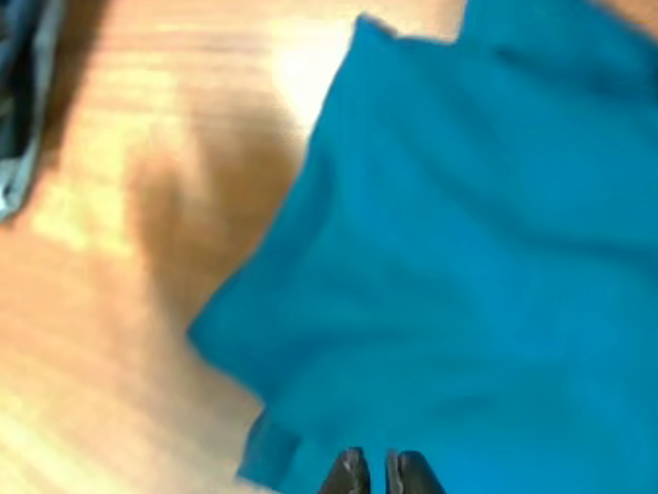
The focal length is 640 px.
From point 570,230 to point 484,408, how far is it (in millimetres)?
75

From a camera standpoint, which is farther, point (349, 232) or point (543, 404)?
point (349, 232)

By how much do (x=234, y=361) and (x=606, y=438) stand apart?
190 millimetres

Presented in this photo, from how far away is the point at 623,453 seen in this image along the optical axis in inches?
8.04

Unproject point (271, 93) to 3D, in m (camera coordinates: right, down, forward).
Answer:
(-0.033, -0.090, 0.377)

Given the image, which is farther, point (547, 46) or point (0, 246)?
point (0, 246)

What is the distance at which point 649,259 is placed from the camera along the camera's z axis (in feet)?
0.686

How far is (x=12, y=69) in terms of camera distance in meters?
0.475

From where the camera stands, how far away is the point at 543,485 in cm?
22.0

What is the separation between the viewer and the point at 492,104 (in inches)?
9.78

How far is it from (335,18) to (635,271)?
0.226 meters

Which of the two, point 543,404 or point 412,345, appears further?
point 412,345

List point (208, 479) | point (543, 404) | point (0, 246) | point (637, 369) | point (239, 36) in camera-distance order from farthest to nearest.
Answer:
point (0, 246)
point (239, 36)
point (208, 479)
point (543, 404)
point (637, 369)

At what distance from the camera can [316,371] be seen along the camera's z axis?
29.5 centimetres

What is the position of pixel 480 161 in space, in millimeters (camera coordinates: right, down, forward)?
(61, -34, 248)

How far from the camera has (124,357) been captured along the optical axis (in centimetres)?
41.8

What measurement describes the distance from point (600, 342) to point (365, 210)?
113 millimetres

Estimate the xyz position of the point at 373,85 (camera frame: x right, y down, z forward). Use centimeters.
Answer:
(2.0, -7.2, 28.3)

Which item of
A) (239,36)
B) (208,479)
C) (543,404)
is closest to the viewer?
(543,404)

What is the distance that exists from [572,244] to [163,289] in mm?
265

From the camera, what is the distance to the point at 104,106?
0.464 m

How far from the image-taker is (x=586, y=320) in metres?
0.216

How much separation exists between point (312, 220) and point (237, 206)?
9.1 cm
